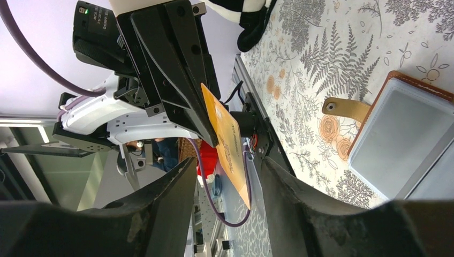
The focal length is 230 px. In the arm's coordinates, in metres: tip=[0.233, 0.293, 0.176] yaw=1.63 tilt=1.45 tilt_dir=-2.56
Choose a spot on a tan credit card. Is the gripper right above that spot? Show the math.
Tan credit card: pixel (226, 127)
Spot straight below the gripper: (409, 160)
Error right in the picture: about 0.005 m (measured in the arm's xy plane; from this camera angle, the point appears left of the landing spot)
Error up in the picture: about 0.020 m
Picture right, in the arm's axes = (cos(yaw), sin(yaw)) = (cos(1.63), sin(1.63)) = (-0.059, 0.998)
Picture up, in the arm's axes = (-sin(yaw), cos(yaw)) = (-0.998, -0.059)
Move = error right * picture right + error up * picture up = 0.005 * (-0.059, 0.998) + 0.020 * (-0.998, -0.059) = (-0.020, 0.004) m
Goal = tip + move = (0.233, 0.293) + (-0.020, 0.004) = (0.213, 0.297) m
Distance to move = sqrt((-0.020)^2 + 0.004^2) = 0.02040 m
Lined up (within 0.02 m)? 0.02040 >= 0.02, so no
